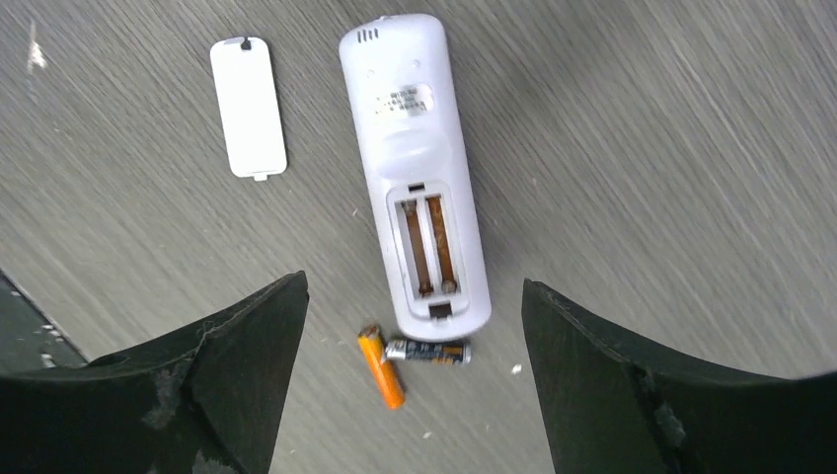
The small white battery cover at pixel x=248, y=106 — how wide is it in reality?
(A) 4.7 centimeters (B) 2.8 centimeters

B

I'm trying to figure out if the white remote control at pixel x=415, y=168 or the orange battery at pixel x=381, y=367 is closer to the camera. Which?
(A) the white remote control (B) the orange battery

A

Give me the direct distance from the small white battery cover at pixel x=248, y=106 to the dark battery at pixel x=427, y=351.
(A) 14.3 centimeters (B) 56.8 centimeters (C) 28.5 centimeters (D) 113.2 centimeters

A

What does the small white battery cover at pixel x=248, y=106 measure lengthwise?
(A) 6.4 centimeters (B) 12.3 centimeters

A

